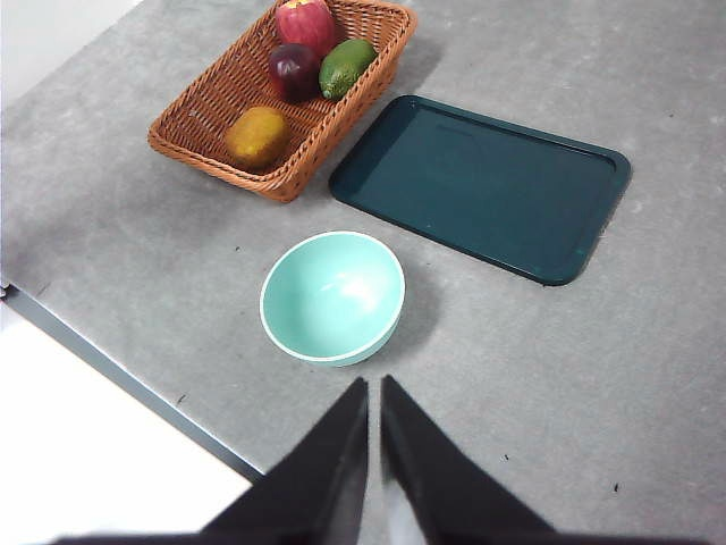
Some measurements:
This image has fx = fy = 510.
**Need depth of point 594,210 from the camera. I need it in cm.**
Maybe 46.6 cm.

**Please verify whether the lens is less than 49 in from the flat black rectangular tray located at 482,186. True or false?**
true

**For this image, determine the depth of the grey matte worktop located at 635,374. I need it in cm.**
39.0 cm from the camera.

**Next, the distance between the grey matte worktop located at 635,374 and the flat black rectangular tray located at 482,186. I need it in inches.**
Looks like 8.6 in.

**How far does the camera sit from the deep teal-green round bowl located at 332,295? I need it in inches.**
Approximately 18.1 in.

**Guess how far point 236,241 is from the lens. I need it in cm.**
Maybe 52.7 cm.

